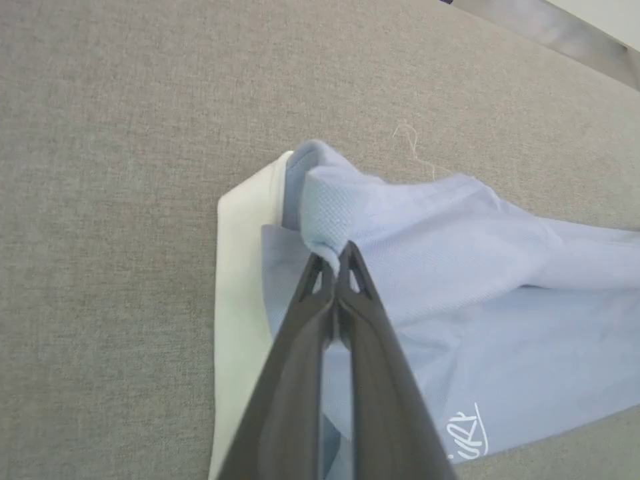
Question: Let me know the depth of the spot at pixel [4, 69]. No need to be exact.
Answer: Roughly 160 millimetres.

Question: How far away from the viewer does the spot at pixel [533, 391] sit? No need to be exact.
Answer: I'd estimate 238 millimetres.

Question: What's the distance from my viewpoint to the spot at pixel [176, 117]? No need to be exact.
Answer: Depth: 185 millimetres.

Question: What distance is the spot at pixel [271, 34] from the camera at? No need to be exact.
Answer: Close to 222 millimetres.

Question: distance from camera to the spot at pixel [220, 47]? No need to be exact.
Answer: Looks like 205 millimetres.

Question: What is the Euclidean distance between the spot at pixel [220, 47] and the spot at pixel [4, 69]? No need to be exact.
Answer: Just about 117 millimetres.

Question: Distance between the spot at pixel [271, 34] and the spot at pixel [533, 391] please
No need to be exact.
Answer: They're about 324 millimetres apart.

